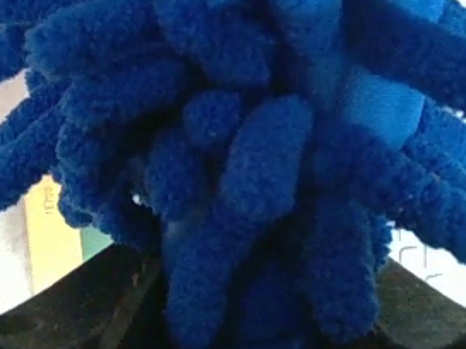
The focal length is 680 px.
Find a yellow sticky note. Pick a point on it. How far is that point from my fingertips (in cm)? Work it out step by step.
Where the fingertips would meet: at (242, 198), depth ≈ 14.9 cm
Yellow sticky note: at (53, 242), depth ≈ 22.0 cm
Forward = object depth − fingertip depth = 22.0 − 14.9 = 7.1 cm
Right of the fingertips ≈ -6.3 cm
Down from the fingertips ≈ 2.3 cm
Straight-line distance = √(forward² + right² + down²) = √(7.1² + (-6.3)² + 2.3²) = 9.8 cm
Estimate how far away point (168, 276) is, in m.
0.093
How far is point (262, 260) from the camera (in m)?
0.088
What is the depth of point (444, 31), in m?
0.078
